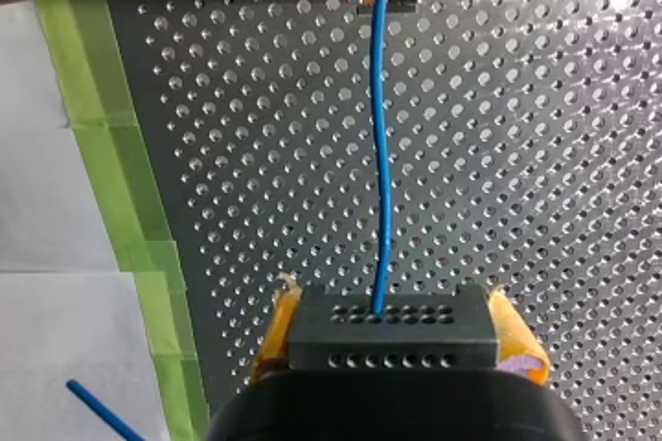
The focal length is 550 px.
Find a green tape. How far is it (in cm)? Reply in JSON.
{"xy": [76, 21], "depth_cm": 38.4}
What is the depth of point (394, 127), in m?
0.408
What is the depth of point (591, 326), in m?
0.471
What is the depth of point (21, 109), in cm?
40.8
